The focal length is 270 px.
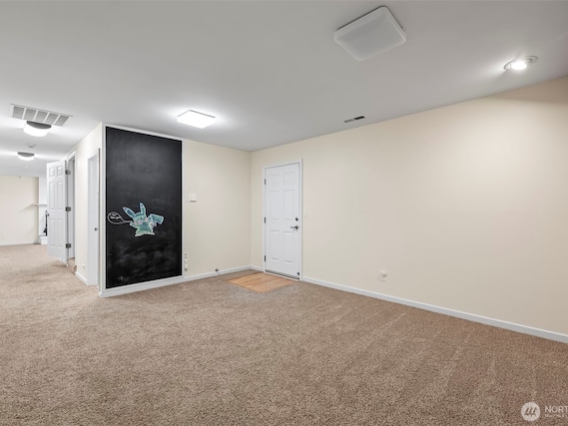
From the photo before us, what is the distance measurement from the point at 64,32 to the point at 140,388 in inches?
102

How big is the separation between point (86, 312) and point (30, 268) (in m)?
3.84

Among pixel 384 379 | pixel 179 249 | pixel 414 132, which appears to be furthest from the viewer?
pixel 179 249

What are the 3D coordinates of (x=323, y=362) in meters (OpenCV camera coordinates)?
(0.34, 1.25, 2.26)

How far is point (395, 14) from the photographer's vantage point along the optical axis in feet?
5.81

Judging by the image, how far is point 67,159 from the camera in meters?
5.96

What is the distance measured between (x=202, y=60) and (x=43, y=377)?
279 centimetres

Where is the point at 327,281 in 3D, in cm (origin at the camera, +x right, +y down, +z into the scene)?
(75, 116, 457)

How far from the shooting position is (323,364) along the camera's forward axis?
2.24 meters

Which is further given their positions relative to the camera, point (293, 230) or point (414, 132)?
point (293, 230)

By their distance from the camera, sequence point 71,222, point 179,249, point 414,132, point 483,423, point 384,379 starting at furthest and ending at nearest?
point 71,222 → point 179,249 → point 414,132 → point 384,379 → point 483,423

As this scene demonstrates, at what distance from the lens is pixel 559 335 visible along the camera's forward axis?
2563 millimetres

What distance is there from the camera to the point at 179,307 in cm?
359

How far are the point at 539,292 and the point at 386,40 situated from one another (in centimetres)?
288

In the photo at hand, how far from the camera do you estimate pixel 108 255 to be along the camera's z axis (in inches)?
160

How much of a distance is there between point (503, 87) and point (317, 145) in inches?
103

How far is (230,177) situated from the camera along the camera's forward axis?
5.57 metres

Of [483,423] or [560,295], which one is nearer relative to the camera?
[483,423]

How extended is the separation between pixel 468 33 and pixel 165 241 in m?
4.66

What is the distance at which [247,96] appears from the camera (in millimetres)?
3064

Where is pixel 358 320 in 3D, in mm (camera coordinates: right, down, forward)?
(873, 1252, 3126)

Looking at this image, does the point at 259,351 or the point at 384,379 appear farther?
the point at 259,351

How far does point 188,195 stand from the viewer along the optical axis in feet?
16.3
